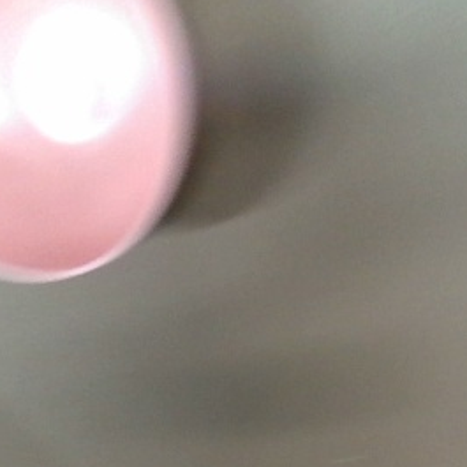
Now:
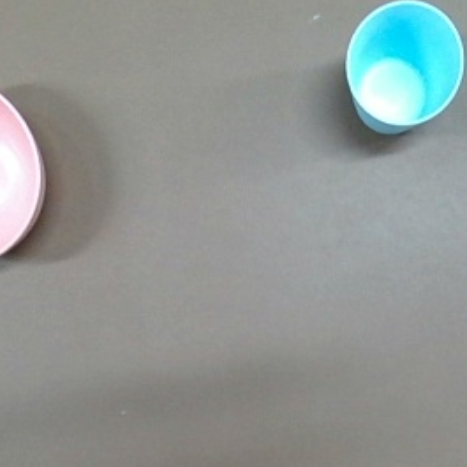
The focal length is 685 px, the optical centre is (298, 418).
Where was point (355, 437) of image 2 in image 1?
out of view
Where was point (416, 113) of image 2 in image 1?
out of view
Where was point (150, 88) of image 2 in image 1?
out of view
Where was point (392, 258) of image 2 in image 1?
out of view
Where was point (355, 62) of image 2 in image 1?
out of view
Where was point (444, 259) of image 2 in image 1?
out of view
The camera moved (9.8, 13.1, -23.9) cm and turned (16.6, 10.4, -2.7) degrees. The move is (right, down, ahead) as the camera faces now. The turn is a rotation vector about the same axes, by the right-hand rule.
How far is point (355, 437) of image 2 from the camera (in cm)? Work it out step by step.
Match in image 1: out of view, so can't triangulate
Depth by eye ≈ 57.2 cm
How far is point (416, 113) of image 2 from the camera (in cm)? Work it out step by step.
Match in image 1: out of view, so can't triangulate
Depth by eye ≈ 51.7 cm
